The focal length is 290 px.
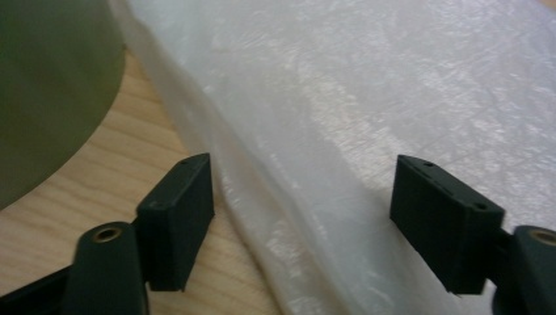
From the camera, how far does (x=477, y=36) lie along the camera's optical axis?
156 mm

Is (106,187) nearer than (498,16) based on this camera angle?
Yes

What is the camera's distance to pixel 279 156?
0.371ft

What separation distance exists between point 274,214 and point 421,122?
0.255 ft

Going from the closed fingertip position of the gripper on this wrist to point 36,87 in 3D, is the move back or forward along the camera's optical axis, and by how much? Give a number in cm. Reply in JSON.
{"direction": "back", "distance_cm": 2.1}

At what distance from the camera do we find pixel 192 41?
0.471 feet

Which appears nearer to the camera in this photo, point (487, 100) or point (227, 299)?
point (227, 299)

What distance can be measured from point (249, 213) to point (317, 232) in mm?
25

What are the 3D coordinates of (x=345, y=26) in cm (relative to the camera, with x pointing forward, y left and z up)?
(15.6, -3.8, 7.2)

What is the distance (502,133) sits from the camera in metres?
0.123

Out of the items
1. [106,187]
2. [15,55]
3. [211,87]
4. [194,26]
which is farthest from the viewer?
[194,26]

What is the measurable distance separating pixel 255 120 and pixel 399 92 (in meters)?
0.070

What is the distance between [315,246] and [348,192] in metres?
0.024

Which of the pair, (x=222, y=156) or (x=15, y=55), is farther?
(x=222, y=156)

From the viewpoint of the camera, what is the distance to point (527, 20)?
16.3cm

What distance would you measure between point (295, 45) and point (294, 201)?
8.5cm

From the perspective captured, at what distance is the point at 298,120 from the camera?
12.3cm

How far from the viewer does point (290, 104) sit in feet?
0.417

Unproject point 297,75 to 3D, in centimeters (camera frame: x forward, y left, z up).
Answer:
(13.5, -1.0, 3.9)

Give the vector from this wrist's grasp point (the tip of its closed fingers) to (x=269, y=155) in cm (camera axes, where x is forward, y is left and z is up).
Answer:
(0.0, 1.2, 0.9)

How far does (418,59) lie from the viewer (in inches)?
5.74

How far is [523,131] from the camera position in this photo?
0.124m

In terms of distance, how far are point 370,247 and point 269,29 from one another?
0.389 feet

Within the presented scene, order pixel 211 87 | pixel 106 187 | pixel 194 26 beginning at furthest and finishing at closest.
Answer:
pixel 194 26
pixel 211 87
pixel 106 187

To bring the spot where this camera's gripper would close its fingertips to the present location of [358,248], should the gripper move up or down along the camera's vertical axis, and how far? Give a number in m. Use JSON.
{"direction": "down", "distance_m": 0.024}

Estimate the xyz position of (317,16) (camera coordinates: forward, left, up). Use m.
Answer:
(0.159, -0.023, 0.079)

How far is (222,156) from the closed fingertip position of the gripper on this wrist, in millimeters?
32
